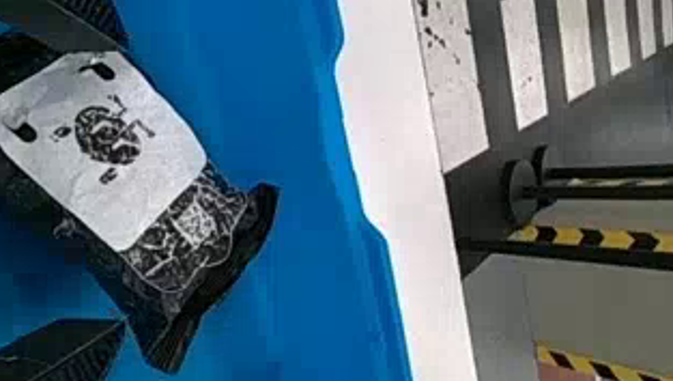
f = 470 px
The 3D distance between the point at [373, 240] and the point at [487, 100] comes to 81.1 inches.
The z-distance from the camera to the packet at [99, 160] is 6.0 inches.
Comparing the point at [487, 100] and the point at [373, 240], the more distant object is the point at [487, 100].
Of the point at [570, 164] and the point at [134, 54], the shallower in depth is the point at [134, 54].
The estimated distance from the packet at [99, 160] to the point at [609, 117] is 155.6 inches.
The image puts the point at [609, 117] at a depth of 137.8 inches.
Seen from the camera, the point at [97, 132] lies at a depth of 6.1 inches.
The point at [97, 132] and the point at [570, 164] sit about 123.3 inches from each other.
